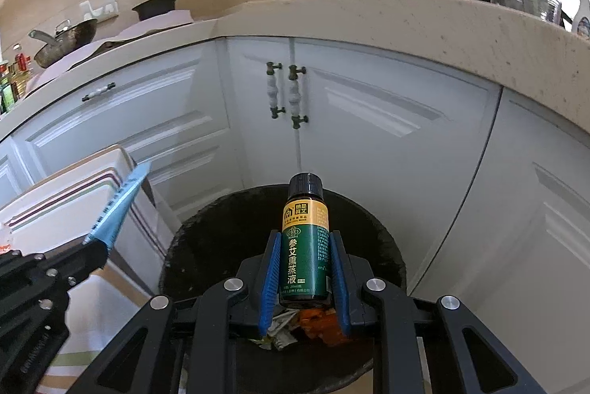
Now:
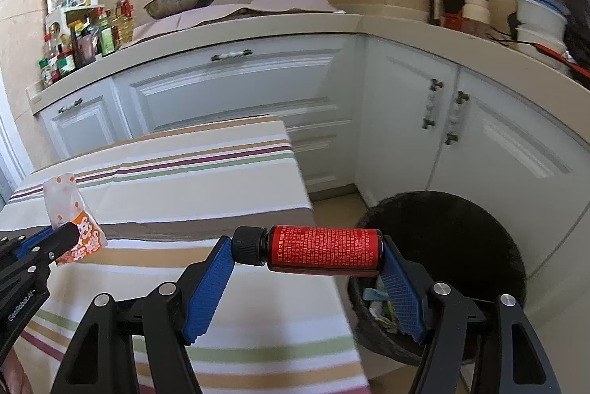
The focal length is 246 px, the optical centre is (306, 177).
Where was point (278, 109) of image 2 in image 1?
[152, 134]
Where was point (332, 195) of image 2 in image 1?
hidden
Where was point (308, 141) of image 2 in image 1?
[191, 159]
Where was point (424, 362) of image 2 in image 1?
on the gripper
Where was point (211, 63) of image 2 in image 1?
[84, 104]
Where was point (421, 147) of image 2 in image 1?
[284, 139]
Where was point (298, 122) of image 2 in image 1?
[175, 142]
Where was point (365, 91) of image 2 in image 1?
[234, 94]
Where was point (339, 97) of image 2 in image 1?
[210, 107]
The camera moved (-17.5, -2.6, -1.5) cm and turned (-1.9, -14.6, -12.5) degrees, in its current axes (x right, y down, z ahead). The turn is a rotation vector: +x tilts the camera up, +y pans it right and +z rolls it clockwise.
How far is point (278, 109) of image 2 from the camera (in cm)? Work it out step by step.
In image 1: (152, 134)
Lens distortion: too large to triangulate
Depth by eye ≈ 77.6 cm
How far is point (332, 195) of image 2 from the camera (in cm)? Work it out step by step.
In image 1: hidden, so can't triangulate
Depth by eye ≈ 110.1 cm
